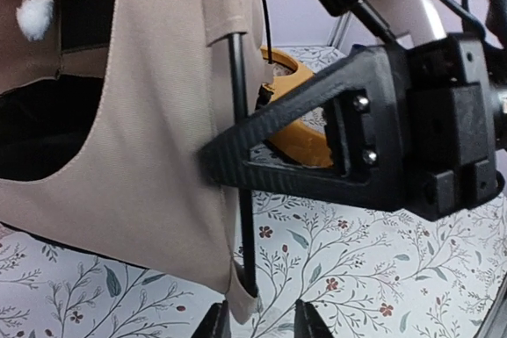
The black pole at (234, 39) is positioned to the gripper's left.
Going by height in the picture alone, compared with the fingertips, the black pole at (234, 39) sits higher.
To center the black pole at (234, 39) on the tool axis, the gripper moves 1.2 centimeters to the left and 8.3 centimeters up.
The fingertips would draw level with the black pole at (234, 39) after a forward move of 6.0 centimeters.
